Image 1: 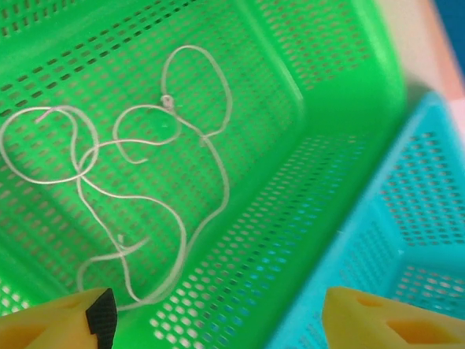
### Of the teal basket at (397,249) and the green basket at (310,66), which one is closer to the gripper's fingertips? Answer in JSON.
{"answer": "green basket"}

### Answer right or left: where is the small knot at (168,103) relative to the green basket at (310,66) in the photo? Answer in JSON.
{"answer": "left"}

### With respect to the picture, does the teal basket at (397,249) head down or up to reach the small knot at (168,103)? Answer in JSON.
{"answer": "up"}

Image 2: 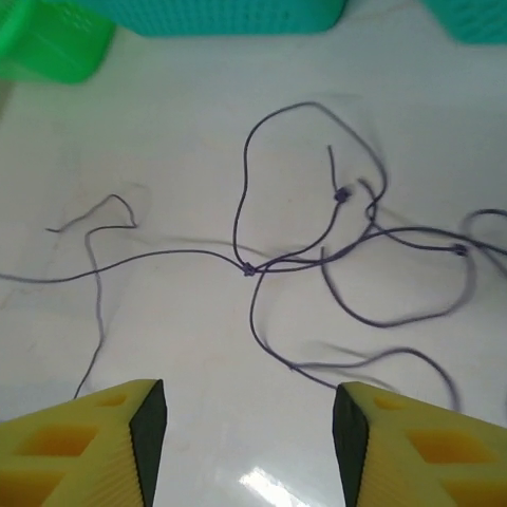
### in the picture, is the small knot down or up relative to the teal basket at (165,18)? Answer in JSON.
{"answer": "down"}

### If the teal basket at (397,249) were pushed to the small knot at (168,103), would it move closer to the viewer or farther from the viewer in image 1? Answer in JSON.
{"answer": "closer"}

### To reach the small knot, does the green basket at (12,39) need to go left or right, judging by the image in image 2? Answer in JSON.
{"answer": "right"}

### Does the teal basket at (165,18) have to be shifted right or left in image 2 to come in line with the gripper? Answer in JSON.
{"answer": "right"}

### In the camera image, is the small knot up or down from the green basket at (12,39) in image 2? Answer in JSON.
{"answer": "down"}

